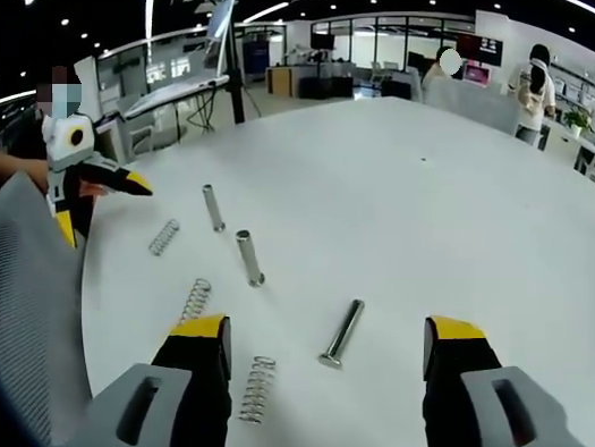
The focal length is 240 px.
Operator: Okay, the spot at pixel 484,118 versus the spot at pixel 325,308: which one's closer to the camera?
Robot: The spot at pixel 325,308.
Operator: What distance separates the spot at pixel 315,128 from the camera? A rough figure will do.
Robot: 56cm.
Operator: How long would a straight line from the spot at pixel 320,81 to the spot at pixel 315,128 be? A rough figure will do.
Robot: 488cm.
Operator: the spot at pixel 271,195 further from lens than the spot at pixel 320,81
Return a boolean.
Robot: False
